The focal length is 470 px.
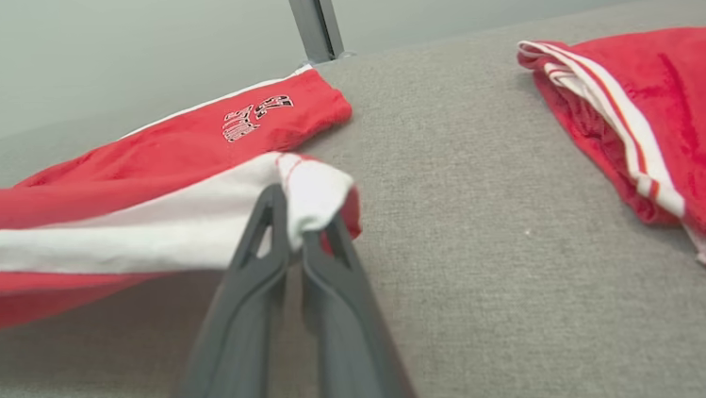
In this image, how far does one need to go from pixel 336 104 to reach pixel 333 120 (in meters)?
0.013

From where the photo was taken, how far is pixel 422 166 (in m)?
0.288

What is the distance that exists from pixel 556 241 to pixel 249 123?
22.9 cm

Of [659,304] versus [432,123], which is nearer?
[659,304]

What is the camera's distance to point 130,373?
0.761ft

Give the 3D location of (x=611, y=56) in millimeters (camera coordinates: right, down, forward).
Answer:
(149, -83, 280)

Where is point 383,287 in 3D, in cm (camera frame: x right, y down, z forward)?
(1.4, 4.3, 23.4)

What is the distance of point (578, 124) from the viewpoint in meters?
0.277

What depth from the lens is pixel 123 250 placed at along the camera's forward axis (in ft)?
0.437

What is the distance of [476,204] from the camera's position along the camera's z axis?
0.257 m

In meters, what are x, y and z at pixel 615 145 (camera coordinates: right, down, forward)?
(0.135, -0.028, 0.253)

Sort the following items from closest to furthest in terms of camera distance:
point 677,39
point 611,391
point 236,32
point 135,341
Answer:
point 611,391 < point 135,341 < point 677,39 < point 236,32

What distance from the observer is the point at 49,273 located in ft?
0.480

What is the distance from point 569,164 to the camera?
0.862ft

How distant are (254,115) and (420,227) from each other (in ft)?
0.568

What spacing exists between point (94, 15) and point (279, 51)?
0.327 meters

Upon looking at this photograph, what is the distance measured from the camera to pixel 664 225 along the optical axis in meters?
0.223

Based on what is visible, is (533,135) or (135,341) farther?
(533,135)

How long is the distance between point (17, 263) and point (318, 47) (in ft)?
2.167

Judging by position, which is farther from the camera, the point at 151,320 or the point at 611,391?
the point at 151,320

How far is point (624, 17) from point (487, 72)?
0.133 meters

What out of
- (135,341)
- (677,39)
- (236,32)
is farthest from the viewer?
(236,32)

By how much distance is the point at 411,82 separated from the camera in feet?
1.225
